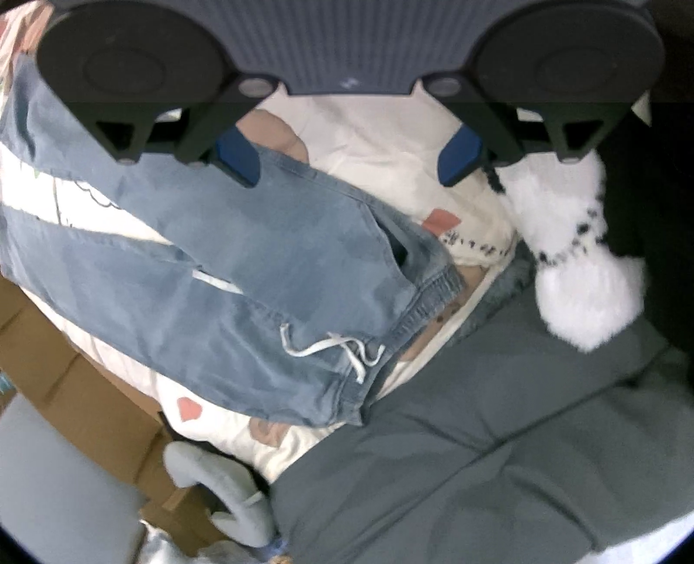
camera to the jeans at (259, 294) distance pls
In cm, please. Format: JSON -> {"value_cm": 39.9}
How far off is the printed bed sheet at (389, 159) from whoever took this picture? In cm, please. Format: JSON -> {"value_cm": 35.7}
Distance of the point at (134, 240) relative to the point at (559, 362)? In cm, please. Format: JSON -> {"value_cm": 61.0}
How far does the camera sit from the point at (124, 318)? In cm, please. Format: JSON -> {"value_cm": 48.0}
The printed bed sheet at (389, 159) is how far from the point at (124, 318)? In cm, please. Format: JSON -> {"value_cm": 52.7}
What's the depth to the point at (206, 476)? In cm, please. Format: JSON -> {"value_cm": 48.3}
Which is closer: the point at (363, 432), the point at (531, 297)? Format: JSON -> {"value": "point at (531, 297)"}
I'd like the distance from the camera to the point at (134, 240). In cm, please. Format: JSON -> {"value_cm": 41.6}
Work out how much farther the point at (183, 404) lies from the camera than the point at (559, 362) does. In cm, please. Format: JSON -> {"value_cm": 22.3}
